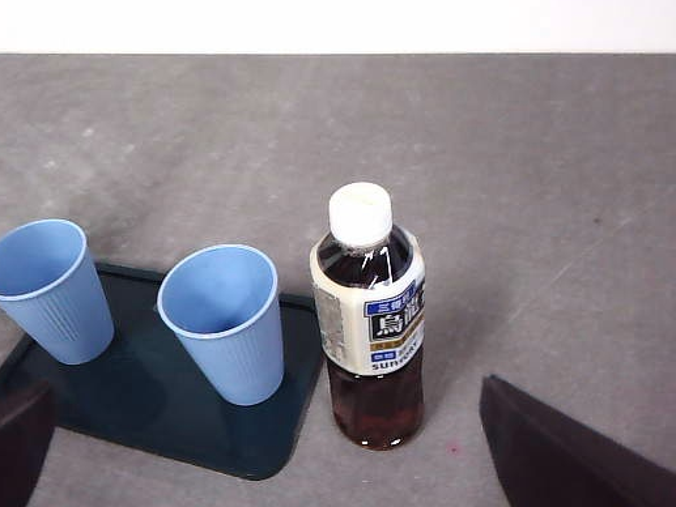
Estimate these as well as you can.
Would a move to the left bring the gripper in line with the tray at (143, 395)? yes
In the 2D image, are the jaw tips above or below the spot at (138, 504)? above
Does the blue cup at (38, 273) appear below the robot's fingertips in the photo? no
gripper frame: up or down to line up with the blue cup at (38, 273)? down
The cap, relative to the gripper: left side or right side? right
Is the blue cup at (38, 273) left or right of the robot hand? left
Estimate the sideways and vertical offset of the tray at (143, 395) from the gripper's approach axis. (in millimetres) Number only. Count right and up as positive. -101, -204
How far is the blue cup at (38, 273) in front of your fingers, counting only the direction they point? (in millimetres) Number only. 349
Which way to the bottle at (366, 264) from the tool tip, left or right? right
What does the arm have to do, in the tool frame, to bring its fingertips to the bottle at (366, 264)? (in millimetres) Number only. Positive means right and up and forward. 49, -40, 172
